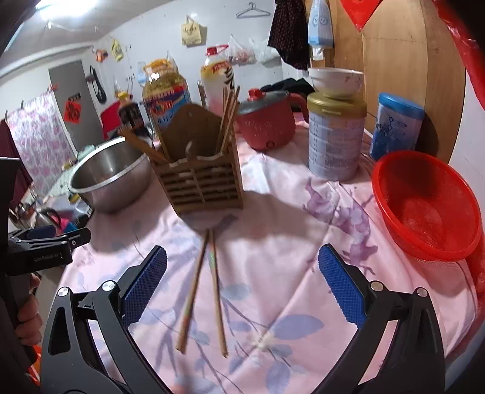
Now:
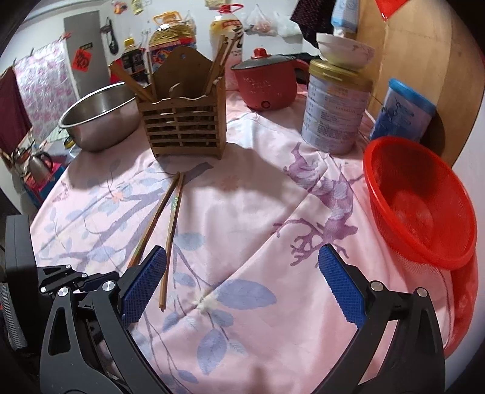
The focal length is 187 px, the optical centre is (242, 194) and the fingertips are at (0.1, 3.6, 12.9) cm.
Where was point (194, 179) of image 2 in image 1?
[224, 233]
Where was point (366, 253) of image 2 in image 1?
[389, 266]
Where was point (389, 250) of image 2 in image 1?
[408, 257]
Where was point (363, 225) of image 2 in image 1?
[382, 242]
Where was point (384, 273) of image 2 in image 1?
[407, 279]
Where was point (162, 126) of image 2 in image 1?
[182, 186]
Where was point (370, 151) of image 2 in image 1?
[376, 173]
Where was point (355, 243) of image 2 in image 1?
[378, 260]
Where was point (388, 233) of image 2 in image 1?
[401, 242]
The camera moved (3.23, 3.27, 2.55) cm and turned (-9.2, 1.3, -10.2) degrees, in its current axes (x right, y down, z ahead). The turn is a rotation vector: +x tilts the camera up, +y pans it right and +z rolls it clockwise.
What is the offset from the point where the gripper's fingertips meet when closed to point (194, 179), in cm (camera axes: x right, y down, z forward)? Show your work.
Same point in image 1: (224, 233)
Lens distortion: small
Corrected for the turn = (224, 233) rotated by (9.2, -1.3, 10.2) degrees = (216, 199)
Parallax in x = 216 − 194 = 22 px
Pixels from centre = 216 − 242 = -26 px
Depth = (focal length × move right − pixels from centre × move ahead) / parallax = (187 × 3.23 − (-26) × 2.55) / 22 = (604.01 − (-66.3)) / 22 = 670.31 / 22 = 30.5 cm
Right of the camera ≈ -8.1 cm
Down from the camera ≈ -2.5 cm
Offset = (right, down, depth) − fingertips = (-8.1, -2.5, 30.5) − (0.1, 3.6, 12.9) = (-8.2, -6.1, 17.6) cm
Between the fingers? no
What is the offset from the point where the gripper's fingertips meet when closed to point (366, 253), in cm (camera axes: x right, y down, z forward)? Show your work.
Same point in image 1: (389, 266)
Lens distortion: too large to triangulate
Depth by eye ≈ 19.3 cm
Right of the camera ≈ 15.9 cm
Down from the camera ≈ 7.7 cm
Offset = (right, down, depth) − fingertips = (15.9, 7.7, 19.3) − (0.1, 3.6, 12.9) = (15.8, 4.1, 6.4) cm
Between the fingers? no
